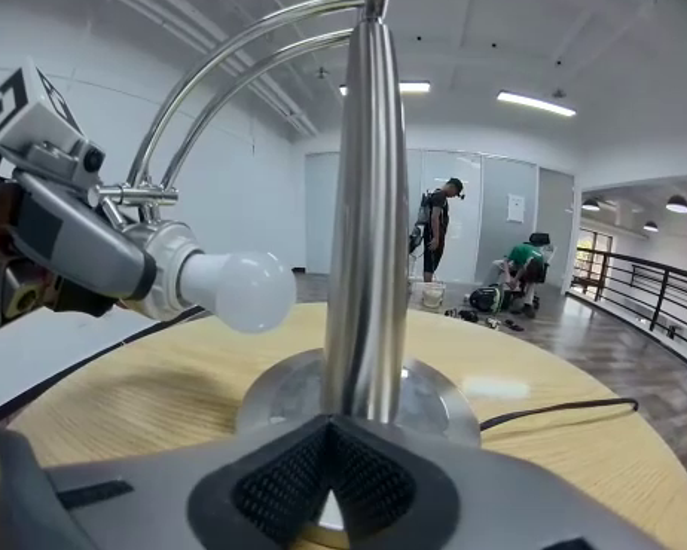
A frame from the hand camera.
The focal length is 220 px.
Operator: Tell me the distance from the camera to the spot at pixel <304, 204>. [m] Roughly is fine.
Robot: 4.5 m
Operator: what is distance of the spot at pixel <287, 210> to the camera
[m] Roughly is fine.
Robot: 4.1 m
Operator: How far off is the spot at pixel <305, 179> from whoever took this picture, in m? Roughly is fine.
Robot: 4.4 m
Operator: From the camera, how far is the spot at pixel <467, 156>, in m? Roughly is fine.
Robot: 3.6 m
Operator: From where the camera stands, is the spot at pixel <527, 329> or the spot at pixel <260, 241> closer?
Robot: the spot at pixel <527, 329>
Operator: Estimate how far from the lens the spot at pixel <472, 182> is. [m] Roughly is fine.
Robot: 3.7 m
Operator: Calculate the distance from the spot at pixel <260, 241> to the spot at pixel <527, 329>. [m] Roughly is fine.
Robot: 3.7 m
